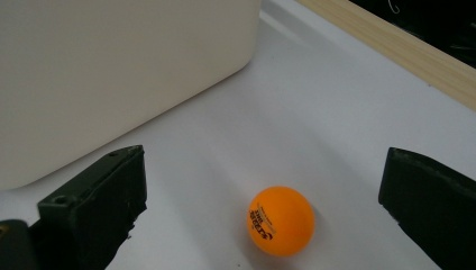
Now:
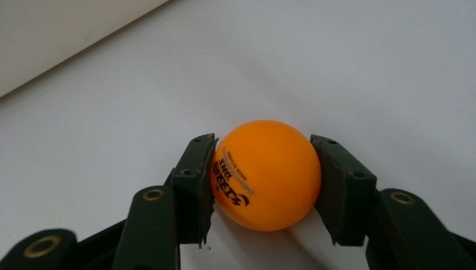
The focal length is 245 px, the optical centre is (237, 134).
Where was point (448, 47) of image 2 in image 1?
[408, 138]
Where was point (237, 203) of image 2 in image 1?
[265, 237]
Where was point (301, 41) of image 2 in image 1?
[307, 122]
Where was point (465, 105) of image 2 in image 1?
hidden
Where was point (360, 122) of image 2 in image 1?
[344, 187]
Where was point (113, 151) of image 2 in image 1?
[175, 192]
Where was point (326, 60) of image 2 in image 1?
[324, 139]
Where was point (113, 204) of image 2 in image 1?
[176, 229]
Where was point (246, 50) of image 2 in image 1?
[268, 125]
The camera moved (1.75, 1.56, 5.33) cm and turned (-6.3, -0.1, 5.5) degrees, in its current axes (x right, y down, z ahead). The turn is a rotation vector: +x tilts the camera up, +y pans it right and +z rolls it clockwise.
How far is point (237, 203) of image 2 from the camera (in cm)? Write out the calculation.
In image 1: (265, 237)
Lens distortion: small
With the camera's turn undone = (265, 237) rotated by (6.3, 0.1, -5.5) degrees = (272, 204)
Shift in x = 272 − 237 = 35 px
Pixels from centre = 272 − 237 = 35 px
Depth = (focal length × move right − pixels from centre × move ahead) ÷ shift = (245 × 1.75 − 35 × 5.33) ÷ 35 = (428.75 − 186.55) ÷ 35 = 242.2 ÷ 35 = 6.9 cm
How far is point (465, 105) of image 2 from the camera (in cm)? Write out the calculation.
In image 1: hidden, so can't triangulate
Depth ≈ 12.4 cm
